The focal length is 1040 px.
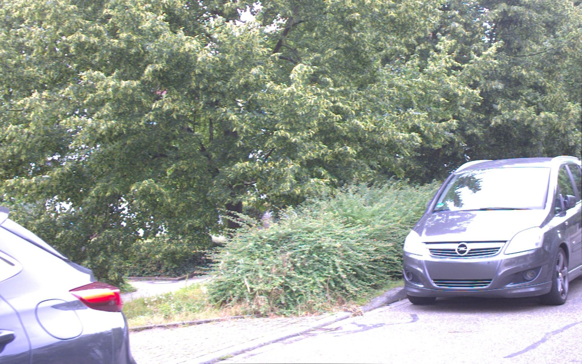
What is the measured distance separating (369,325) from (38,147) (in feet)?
23.0

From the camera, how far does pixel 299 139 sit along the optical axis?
1418 cm

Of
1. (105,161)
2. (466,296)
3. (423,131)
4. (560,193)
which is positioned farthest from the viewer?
(423,131)

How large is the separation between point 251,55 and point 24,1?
16.0ft

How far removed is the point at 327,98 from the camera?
47.1 ft

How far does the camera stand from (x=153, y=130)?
14.4m

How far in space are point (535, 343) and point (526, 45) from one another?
1522 centimetres

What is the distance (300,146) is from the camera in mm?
14369

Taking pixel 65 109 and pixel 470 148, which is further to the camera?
pixel 470 148

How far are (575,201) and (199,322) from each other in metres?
4.43

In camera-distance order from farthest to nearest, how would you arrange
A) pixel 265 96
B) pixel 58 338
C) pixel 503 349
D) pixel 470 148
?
pixel 470 148 > pixel 265 96 > pixel 503 349 > pixel 58 338

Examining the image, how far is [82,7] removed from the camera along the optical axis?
1520 centimetres

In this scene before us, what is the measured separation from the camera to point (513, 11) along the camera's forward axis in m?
23.0

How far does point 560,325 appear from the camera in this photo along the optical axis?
9860mm

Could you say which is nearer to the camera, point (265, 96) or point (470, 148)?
point (265, 96)

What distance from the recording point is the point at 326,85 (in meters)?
15.6

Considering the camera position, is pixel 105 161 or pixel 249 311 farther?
pixel 105 161

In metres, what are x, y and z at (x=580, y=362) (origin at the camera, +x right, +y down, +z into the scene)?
(2.23, 1.40, 7.94)

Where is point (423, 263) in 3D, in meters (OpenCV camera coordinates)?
(1.45, 0.91, 11.17)

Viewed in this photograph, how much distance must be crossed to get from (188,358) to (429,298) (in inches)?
131

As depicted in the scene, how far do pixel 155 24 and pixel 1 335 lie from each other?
37.4 ft

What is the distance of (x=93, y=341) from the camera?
392 centimetres

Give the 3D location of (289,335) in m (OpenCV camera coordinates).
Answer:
(0.00, 1.49, 9.90)
